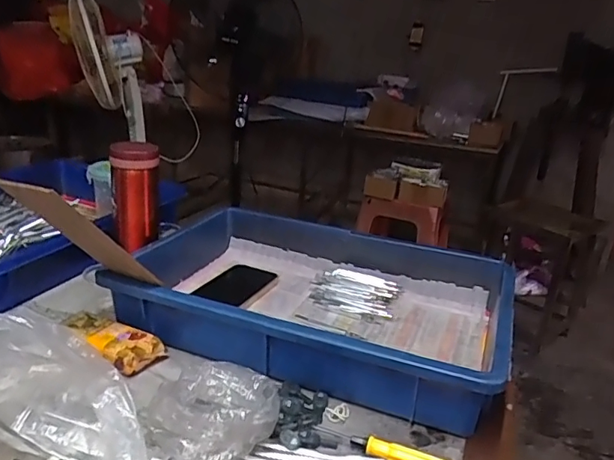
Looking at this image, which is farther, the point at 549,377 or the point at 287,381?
the point at 549,377

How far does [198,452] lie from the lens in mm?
395

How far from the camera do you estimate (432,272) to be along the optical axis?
67.8 centimetres

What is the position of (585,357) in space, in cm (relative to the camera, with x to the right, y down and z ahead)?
(86.8, 40.0, 158.9)

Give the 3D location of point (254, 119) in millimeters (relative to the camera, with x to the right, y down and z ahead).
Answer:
(-209, -445, 2049)

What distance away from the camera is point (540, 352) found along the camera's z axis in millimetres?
1636

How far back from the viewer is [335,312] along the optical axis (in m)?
0.64

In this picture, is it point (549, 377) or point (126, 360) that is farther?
point (549, 377)

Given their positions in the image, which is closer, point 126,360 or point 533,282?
point 126,360

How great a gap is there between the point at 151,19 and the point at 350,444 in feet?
7.22

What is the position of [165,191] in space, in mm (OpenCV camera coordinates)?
(-227, -63, 819)

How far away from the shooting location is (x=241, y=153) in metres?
2.30

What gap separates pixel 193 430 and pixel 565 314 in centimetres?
170.2

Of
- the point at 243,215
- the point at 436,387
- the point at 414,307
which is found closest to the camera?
the point at 436,387

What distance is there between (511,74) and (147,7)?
1514 millimetres

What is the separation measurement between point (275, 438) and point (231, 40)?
150.9 cm

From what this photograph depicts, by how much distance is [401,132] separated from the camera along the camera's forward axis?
1.86 m

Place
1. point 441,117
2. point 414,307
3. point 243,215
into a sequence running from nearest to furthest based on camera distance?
1. point 414,307
2. point 243,215
3. point 441,117

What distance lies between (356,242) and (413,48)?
1746mm

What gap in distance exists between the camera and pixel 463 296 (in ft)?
2.20

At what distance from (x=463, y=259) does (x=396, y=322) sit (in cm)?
12.5

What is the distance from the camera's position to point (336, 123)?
197.3 centimetres

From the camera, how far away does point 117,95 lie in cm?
185.6
